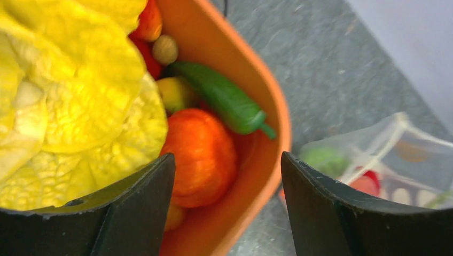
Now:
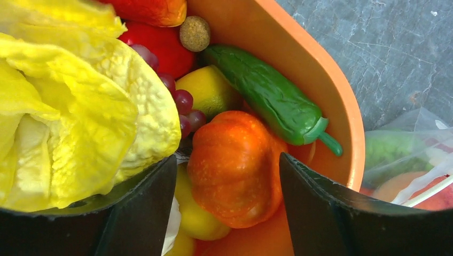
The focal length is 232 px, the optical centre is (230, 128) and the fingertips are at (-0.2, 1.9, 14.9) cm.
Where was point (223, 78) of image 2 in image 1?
[187, 85]
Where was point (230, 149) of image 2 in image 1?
[189, 136]
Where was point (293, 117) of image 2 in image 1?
[241, 109]
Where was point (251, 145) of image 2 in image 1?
[206, 133]
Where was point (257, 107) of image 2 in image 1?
[212, 105]
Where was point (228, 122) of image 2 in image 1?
[188, 116]
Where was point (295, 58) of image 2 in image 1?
[243, 71]
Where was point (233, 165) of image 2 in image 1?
[192, 149]
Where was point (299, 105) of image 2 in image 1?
[245, 102]
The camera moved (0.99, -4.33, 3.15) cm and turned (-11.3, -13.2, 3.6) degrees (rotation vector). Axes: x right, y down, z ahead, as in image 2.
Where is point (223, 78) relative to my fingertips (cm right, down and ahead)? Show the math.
In image 1: (187, 85)
Lens distortion: small
Without the rotation = (187, 85) rotated by (11.3, 13.2, -3.6) degrees = (236, 38)
Parallax in y = 38 - 78 = -40 px
Pixels from centre = 38 - 128 = -90 px
Depth = (focal length × move down - pixels from centre × move ahead) / parallax = (232 × (-4.33) - (-90) × 3.15) / (-40) = (-1004.56 - (-283.5)) / (-40) = -721.06 / (-40) = 18.0 cm
Right of the camera = (x - centre x) × depth / focal length = (223 - 230) × 18.0 / 232 = -0.5 cm
Down from the camera = (y - centre y) × depth / focal length = (78 - 128) × 18.0 / 232 = -3.9 cm
From the fingertips = (right, down, depth) - fingertips = (-0.5, -3.9, 18.0) - (-0.2, 1.9, 14.9) = (-0.3, -5.8, 3.1) cm
Between the fingers? no
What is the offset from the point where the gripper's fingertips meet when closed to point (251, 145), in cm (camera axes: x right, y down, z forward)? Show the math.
In image 1: (206, 133)
Lens distortion: small
Without the rotation = (206, 133) rotated by (11.3, 13.2, -3.6) degrees = (259, 86)
Parallax in y = 86 - 145 = -59 px
Pixels from centre = 86 - 128 = -42 px
Depth = (focal length × move down - pixels from centre × move ahead) / parallax = (232 × (-4.33) - (-42) × 3.15) / (-59) = (-1004.56 - (-132.3)) / (-59) = -872.26 / (-59) = 14.8 cm
Right of the camera = (x - centre x) × depth / focal length = (251 - 230) × 14.8 / 232 = 1.3 cm
Down from the camera = (y - centre y) × depth / focal length = (145 - 128) × 14.8 / 232 = 1.1 cm
From the fingertips = (right, down, depth) - fingertips = (1.3, 1.1, 14.8) - (-0.2, 1.9, 14.9) = (1.5, -0.8, -0.1) cm
Between the fingers? yes
